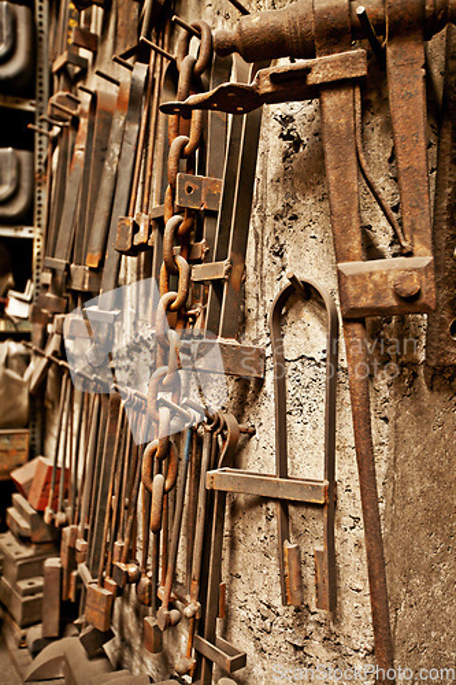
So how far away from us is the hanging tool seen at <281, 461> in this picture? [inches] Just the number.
39.9
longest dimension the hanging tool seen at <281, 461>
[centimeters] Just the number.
42.8
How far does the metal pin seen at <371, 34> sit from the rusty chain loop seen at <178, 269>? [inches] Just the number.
16.5
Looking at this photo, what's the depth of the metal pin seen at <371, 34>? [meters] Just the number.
0.876
